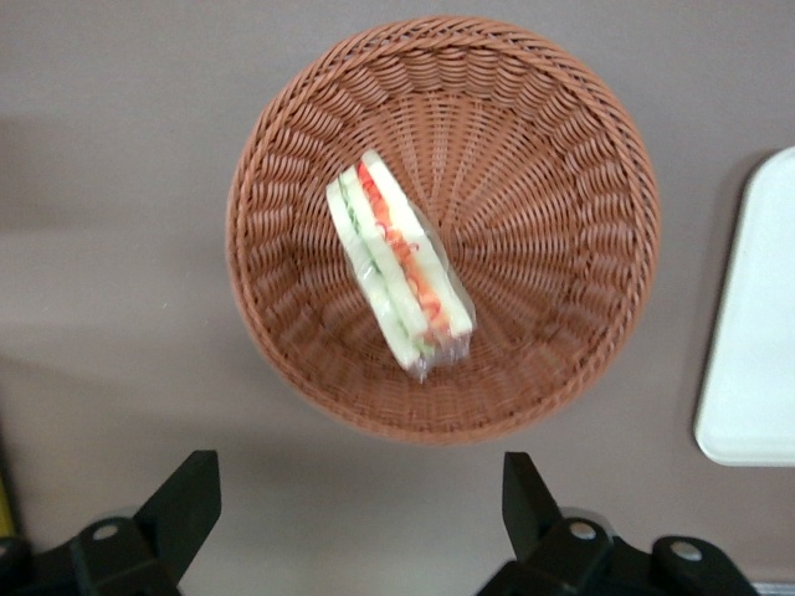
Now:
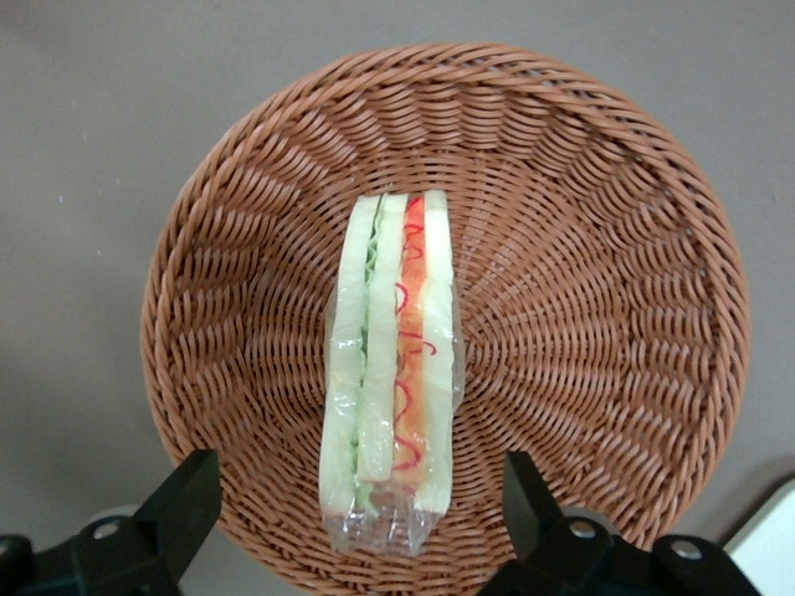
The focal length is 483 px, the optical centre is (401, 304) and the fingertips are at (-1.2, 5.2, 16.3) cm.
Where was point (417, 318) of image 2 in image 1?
[398, 235]
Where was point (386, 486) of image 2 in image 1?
[429, 332]
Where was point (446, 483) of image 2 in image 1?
[461, 312]
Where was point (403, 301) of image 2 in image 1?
[384, 230]
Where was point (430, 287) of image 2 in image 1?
[395, 212]
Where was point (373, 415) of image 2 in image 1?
[401, 301]
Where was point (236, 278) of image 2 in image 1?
[285, 257]
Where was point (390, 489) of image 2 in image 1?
[432, 333]
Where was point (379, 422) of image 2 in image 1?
[407, 303]
